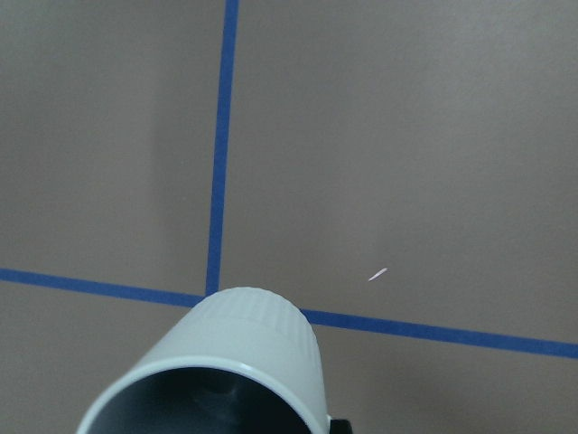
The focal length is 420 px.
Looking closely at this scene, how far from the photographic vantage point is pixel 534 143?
271 mm

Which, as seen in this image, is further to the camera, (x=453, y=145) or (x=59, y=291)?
(x=59, y=291)

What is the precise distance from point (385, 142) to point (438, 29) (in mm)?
82

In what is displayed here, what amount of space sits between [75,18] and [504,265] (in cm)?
35.6

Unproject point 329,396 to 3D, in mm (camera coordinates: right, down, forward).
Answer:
(27, 127, 293)

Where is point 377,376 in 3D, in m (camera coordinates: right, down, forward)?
(0.060, 0.111, 0.288)

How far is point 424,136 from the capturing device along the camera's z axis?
28.1cm

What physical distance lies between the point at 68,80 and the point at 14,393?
0.25 m

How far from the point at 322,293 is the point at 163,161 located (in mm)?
150

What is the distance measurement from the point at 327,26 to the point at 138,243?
20.6 cm

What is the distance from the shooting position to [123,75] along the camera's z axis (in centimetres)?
31.0

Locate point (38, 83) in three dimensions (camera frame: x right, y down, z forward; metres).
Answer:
(-0.194, -0.102, 0.320)

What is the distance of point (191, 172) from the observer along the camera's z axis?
0.30 meters

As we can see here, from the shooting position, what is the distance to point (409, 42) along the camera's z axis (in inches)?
11.06

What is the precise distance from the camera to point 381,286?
11.27 inches

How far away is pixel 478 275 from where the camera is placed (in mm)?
277

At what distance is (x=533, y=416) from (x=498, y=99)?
209 mm

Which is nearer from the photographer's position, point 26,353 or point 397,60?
point 397,60

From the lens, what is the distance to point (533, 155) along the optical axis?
0.27 meters

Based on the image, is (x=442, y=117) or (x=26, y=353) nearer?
(x=442, y=117)

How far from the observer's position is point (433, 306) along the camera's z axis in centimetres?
28.2
